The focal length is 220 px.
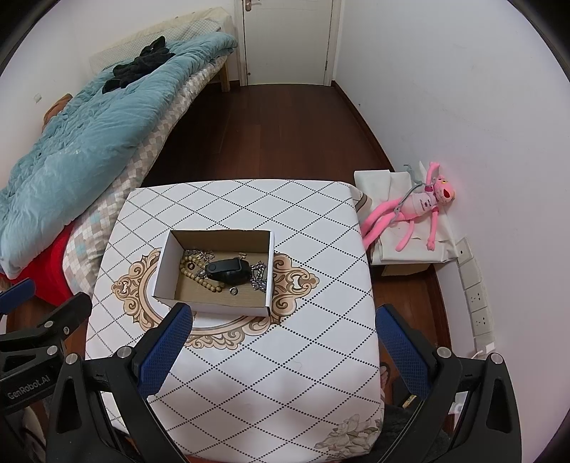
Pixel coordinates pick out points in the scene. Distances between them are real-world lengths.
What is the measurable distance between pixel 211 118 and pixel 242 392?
175.0 cm

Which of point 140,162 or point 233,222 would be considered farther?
point 140,162

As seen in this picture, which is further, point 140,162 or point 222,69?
point 222,69

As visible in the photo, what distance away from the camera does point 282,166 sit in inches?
45.76

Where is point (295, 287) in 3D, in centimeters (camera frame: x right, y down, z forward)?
(2.1, 7.8, 36.5)

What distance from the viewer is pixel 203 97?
1691 mm

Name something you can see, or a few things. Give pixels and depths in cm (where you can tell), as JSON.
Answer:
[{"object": "door", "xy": [285, 39]}, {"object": "black case", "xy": [228, 270], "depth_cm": 32.3}, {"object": "pink plush toy", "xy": [417, 210], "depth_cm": 70.4}, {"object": "wooden bead string", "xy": [201, 282]}]

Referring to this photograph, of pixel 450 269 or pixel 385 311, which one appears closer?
pixel 385 311

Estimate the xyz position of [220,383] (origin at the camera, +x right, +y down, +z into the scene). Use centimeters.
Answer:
(-9.7, 22.0, 28.2)

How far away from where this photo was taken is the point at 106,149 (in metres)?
0.406

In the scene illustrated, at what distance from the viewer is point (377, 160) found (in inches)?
48.46

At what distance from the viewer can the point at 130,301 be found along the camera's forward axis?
0.338 meters

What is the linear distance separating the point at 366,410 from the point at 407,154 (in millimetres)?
1063

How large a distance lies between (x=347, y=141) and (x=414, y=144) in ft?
1.878

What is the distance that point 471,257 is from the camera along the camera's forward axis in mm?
544

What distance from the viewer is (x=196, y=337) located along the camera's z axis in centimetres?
31.6

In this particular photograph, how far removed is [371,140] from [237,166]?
2.895 ft

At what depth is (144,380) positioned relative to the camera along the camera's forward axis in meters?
0.056
